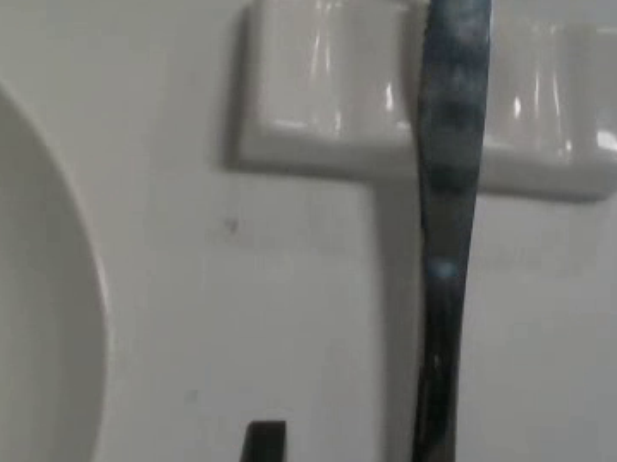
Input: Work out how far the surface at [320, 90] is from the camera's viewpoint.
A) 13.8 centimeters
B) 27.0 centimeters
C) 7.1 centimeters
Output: B
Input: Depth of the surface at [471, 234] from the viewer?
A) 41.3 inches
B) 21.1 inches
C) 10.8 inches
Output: C
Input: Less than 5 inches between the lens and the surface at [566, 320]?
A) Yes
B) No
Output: B
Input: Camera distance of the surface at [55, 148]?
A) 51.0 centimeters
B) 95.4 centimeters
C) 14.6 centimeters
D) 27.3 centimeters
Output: D
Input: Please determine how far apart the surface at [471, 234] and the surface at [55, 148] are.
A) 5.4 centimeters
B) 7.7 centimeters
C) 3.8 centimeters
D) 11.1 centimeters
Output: D
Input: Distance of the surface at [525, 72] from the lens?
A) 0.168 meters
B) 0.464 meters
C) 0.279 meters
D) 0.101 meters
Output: C
